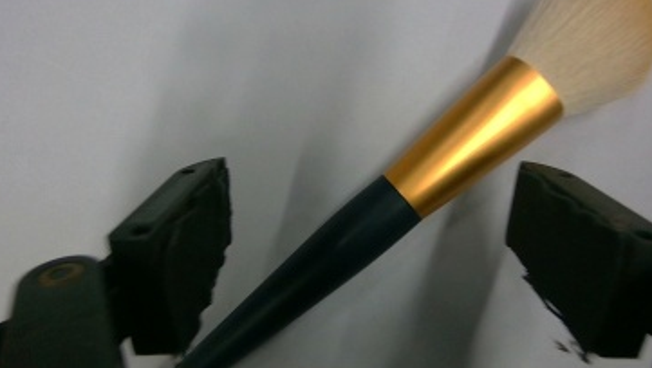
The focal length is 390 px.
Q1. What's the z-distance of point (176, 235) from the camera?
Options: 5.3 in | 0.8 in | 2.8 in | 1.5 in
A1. 2.8 in

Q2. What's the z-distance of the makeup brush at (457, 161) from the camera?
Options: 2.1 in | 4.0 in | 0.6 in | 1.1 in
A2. 4.0 in

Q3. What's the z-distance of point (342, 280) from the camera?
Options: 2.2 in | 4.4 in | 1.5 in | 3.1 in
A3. 4.4 in

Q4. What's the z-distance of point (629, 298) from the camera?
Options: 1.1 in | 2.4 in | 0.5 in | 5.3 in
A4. 2.4 in

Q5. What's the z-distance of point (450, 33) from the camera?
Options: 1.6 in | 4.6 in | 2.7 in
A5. 4.6 in

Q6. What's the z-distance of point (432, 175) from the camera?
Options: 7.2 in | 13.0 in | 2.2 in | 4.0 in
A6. 4.0 in

